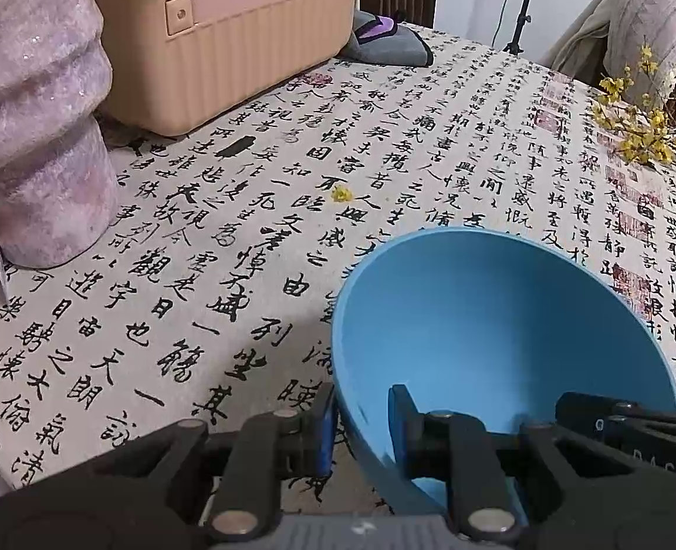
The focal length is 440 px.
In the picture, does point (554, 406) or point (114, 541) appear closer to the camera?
point (114, 541)

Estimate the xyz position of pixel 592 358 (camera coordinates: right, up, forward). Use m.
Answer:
(0.126, -0.041, 0.190)

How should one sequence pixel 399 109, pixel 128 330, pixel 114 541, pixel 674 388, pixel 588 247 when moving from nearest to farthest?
pixel 114 541 < pixel 674 388 < pixel 128 330 < pixel 588 247 < pixel 399 109

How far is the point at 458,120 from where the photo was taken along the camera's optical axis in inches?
17.30

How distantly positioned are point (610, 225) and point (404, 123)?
225 mm

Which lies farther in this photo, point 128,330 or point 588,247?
point 588,247

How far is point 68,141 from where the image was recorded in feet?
0.775

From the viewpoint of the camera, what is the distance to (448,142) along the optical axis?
40.6 centimetres

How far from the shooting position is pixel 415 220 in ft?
1.064

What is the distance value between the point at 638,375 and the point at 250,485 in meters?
0.181

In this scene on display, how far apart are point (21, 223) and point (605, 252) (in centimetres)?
45.1

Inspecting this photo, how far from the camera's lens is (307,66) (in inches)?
18.34

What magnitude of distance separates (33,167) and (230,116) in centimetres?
22.3

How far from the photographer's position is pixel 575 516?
53mm

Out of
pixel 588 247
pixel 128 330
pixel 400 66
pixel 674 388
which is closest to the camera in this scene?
pixel 674 388

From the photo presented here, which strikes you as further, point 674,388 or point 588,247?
point 588,247

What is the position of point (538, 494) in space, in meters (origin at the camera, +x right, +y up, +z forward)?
(0.040, -0.044, 0.073)

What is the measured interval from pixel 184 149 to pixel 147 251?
0.128m

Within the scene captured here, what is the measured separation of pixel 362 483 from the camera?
198mm

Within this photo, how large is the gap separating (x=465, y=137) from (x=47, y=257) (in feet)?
1.275

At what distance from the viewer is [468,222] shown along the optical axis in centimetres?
32.8

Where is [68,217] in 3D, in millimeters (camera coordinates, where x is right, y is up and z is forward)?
(-186, 40, 260)

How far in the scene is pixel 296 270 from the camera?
0.284 meters
